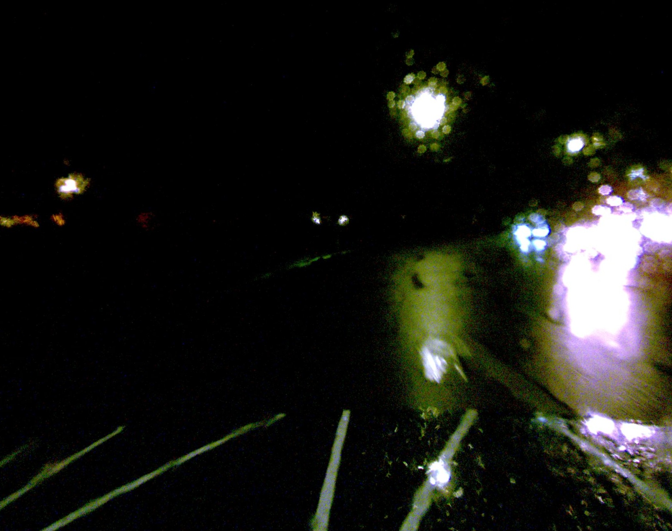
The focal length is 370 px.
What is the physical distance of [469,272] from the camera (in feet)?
38.4

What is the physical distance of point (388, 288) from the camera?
932 centimetres

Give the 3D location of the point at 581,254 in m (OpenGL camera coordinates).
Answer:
(11.22, 0.49, -16.26)

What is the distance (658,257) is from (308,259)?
1381 cm

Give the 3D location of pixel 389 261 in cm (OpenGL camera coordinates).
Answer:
(250, 20, -1565)

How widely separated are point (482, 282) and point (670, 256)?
1043 cm

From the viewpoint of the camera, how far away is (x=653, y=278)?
945cm

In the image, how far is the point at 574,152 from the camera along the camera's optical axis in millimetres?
44514

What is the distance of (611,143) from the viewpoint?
1944 centimetres

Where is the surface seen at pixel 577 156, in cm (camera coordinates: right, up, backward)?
(3105, 1369, -4435)

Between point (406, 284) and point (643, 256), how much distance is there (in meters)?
11.9

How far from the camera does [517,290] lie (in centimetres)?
857

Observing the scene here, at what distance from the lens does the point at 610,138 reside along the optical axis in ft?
63.7

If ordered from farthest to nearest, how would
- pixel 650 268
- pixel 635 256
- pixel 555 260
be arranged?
pixel 635 256 > pixel 555 260 > pixel 650 268

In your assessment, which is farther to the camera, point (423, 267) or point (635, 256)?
point (635, 256)

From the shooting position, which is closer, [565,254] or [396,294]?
[396,294]

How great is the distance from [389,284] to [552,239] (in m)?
24.4

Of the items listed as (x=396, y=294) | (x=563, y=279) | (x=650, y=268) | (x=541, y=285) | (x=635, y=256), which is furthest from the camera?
(x=635, y=256)

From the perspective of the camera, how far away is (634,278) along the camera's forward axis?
9.60 m

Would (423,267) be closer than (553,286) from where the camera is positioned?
No

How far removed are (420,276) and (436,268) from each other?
7.05 feet

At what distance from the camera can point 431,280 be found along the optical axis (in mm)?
10415

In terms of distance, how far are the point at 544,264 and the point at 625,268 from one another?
2.36 meters
